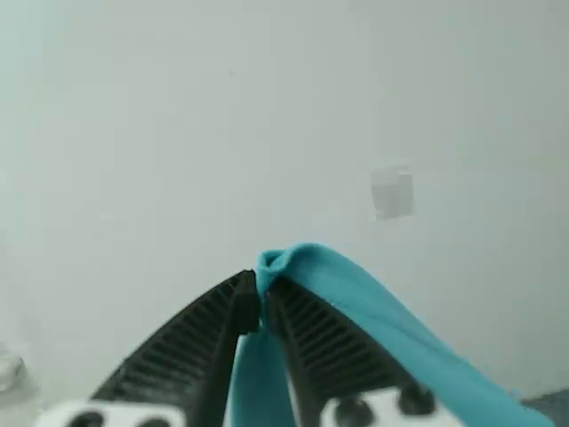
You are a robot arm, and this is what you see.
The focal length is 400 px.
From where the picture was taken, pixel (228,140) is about 0.53 meters away.
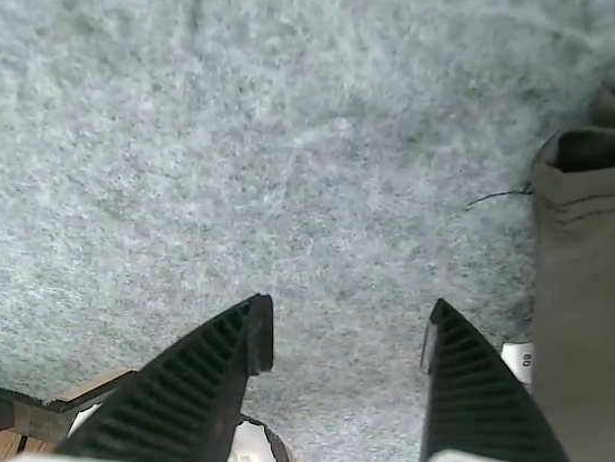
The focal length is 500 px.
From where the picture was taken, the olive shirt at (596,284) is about 0.14 meters away.
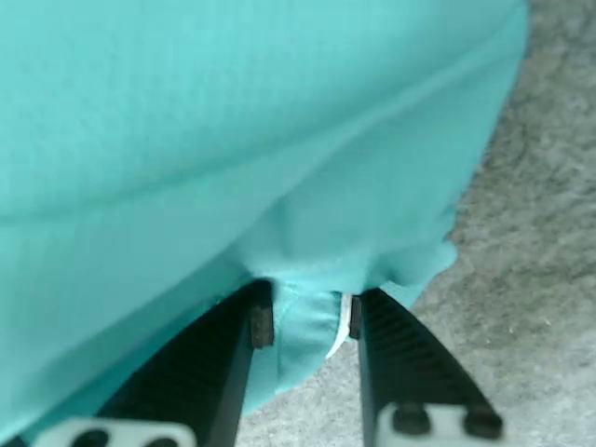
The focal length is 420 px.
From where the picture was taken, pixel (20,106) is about 0.08 meters away.
